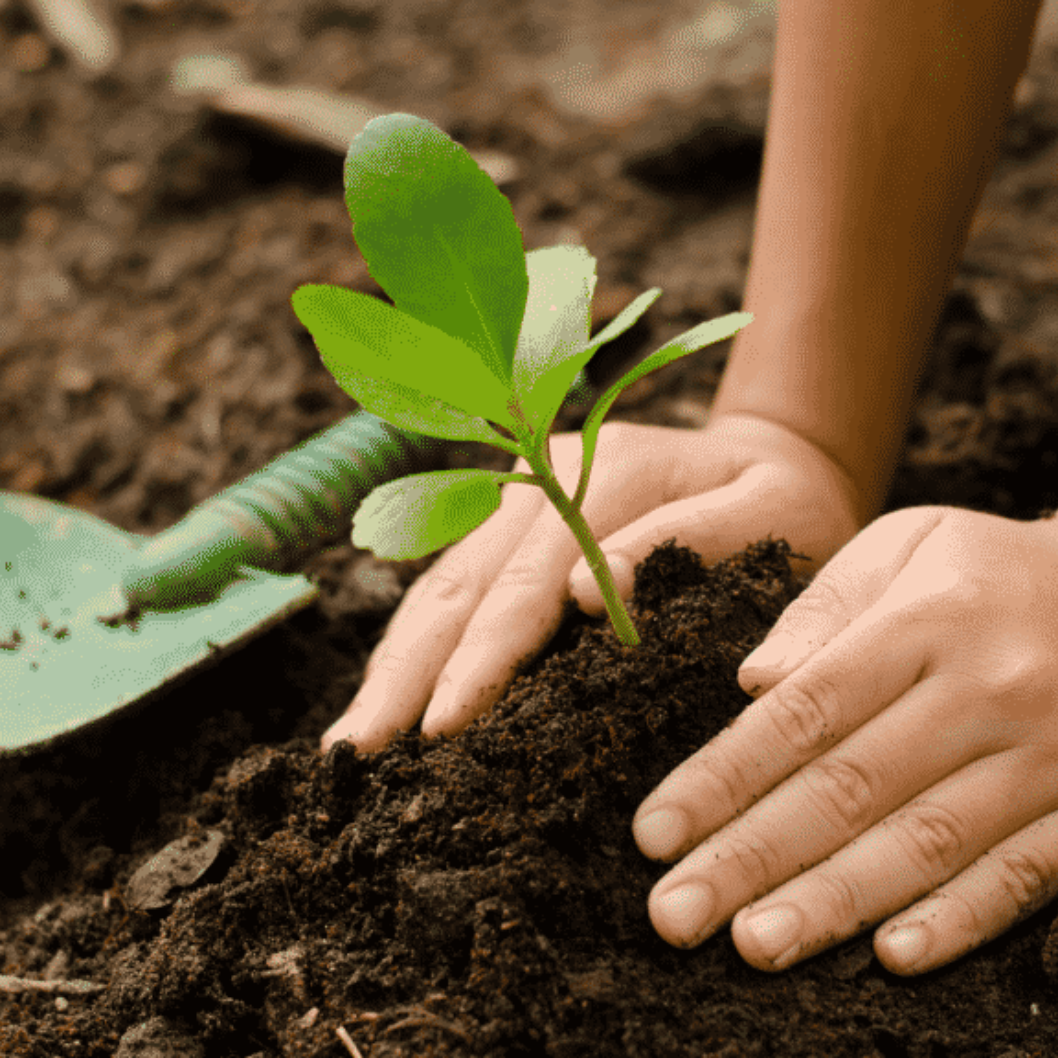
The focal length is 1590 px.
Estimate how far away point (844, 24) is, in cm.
48.1
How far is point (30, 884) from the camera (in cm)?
47.0
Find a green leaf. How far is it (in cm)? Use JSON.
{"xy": [439, 234], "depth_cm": 33.2}
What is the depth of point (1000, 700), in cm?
39.4
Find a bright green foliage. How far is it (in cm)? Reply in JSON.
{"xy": [467, 338], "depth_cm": 34.2}
